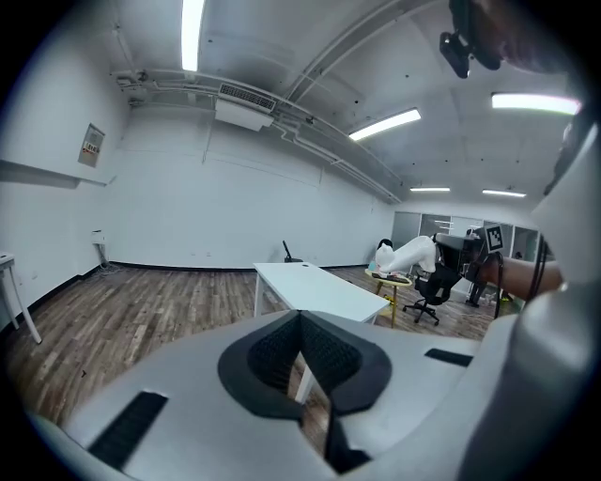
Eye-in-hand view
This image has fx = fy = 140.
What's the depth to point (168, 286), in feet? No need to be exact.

It's about 5 feet away.

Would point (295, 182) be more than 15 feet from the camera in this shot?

nope

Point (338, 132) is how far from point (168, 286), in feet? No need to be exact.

The distance is about 15 feet.

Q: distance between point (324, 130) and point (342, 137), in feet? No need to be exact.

Just about 2 feet.

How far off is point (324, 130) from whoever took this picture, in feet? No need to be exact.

Point (324, 130) sits about 9 feet away.

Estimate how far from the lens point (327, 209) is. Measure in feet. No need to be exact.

I'd estimate 12 feet.

